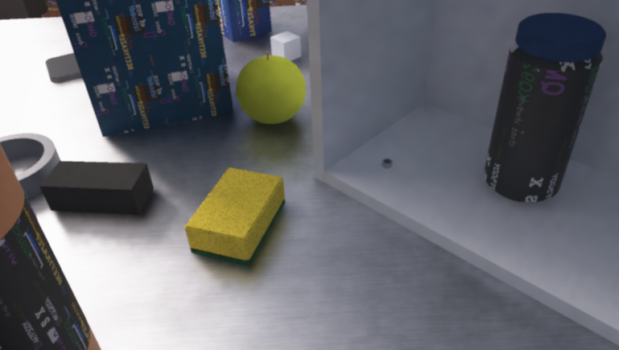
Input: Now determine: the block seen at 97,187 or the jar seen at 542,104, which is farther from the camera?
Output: The block
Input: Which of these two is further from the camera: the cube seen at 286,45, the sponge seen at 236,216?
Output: The cube
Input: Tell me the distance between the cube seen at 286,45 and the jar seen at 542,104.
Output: 0.406 meters
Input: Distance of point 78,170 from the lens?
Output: 0.507 meters
